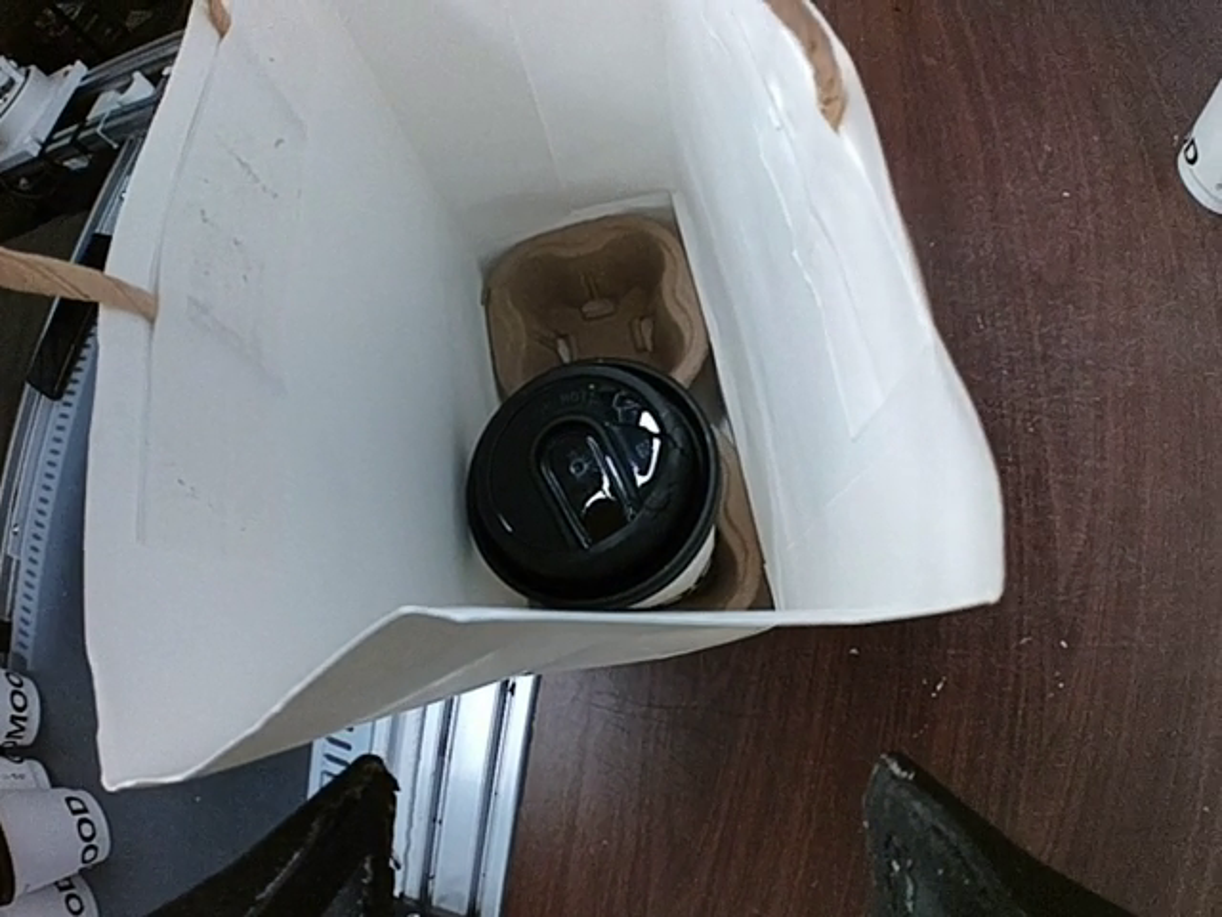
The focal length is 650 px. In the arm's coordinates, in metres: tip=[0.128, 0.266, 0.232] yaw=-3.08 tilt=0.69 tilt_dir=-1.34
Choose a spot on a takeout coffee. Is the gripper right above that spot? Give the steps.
Takeout coffee: at (592, 486)
Where the gripper would land: (692, 682)
Error right in the picture ≈ -0.024 m
Error up in the picture ≈ 0.074 m
Picture right, in the arm's axes = (cos(yaw), sin(yaw)) = (cos(-3.08), sin(-3.08)) = (-0.998, -0.062)
Picture up, in the arm's axes = (-sin(yaw), cos(yaw)) = (0.062, -0.998)
Move = error right · picture right + error up · picture up = -0.024 · (-0.998, -0.062) + 0.074 · (0.062, -0.998) = (0.029, -0.072) m
Target = tip + move = (0.128, 0.266) + (0.029, -0.072) = (0.157, 0.194) m
Length of the move = √(0.029² + (-0.072)²) = 0.078 m
Lined up (within 0.02 m)? 0.078 ≥ 0.02, so no
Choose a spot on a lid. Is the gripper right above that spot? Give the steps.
Lid: at (543, 430)
Where the gripper would land: (692, 682)
Error right in the picture ≈ -0.040 m
Error up in the picture ≈ 0.093 m
Picture right, in the arm's axes = (cos(yaw), sin(yaw)) = (cos(-3.08), sin(-3.08)) = (-0.998, -0.062)
Picture up, in the arm's axes = (-sin(yaw), cos(yaw)) = (0.062, -0.998)
Move = error right · picture right + error up · picture up = -0.040 · (-0.998, -0.062) + 0.093 · (0.062, -0.998) = (0.046, -0.090) m
Target = tip + move = (0.128, 0.266) + (0.046, -0.090) = (0.174, 0.176) m
Length of the move = √(0.046² + (-0.090)²) = 0.101 m
Lined up (within 0.02 m)? 0.101 ≥ 0.02, so no
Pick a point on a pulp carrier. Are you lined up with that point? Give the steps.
Pulp carrier: at (592, 298)
Where the gripper would land: (692, 682)
Error right in the picture ≈ -0.046 m
Error up in the picture ≈ 0.203 m
Picture right, in the arm's axes = (cos(yaw), sin(yaw)) = (cos(-3.08), sin(-3.08)) = (-0.998, -0.062)
Picture up, in the arm's axes = (-sin(yaw), cos(yaw)) = (0.062, -0.998)
Move = error right · picture right + error up · picture up = -0.046 · (-0.998, -0.062) + 0.203 · (0.062, -0.998) = (0.058, -0.200) m
Target = tip + move = (0.128, 0.266) + (0.058, -0.200) = (0.186, 0.066) m
Length of the move = √(0.058² + (-0.200)²) = 0.208 m
Lined up (within 0.02 m)? 0.208 ≥ 0.02, so no
